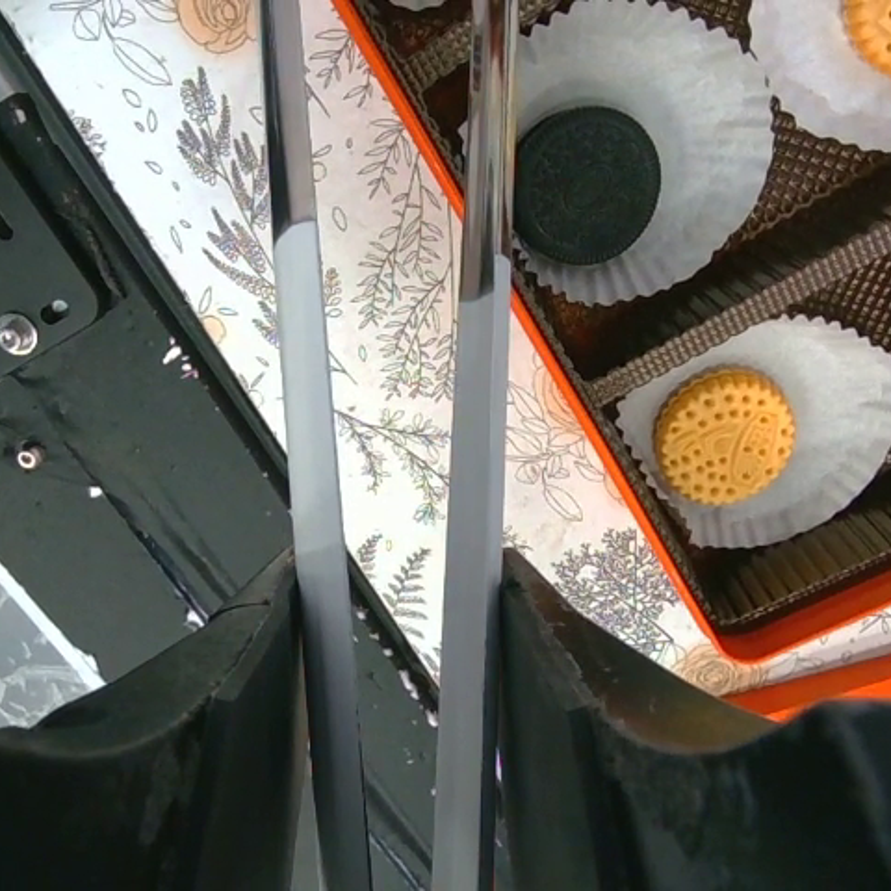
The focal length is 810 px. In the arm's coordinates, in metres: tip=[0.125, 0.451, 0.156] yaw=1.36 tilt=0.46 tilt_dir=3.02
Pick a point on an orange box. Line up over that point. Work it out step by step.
Orange box: pixel (750, 645)
Where the gripper would land: (425, 338)
Offset right in the picture ~ 0.111 m
Offset up in the picture ~ -0.092 m
Picture right, in the arm's axes = (cos(yaw), sin(yaw)) = (cos(1.36), sin(1.36)) = (0.209, 0.978)
Picture up, in the arm's axes = (-sin(yaw), cos(yaw)) = (-0.978, 0.209)
Move = offset right * picture right + offset up * picture up = 0.111 * (0.209, 0.978) + (-0.092) * (-0.978, 0.209) = (0.113, 0.089) m
Goal = tip + move = (0.125, 0.451) + (0.113, 0.089) = (0.238, 0.540) m
Distance to move = sqrt(0.113**2 + 0.089**2) = 0.144 m
Lined up to begin with (within 0.02 m)? 0.144 >= 0.02, so no
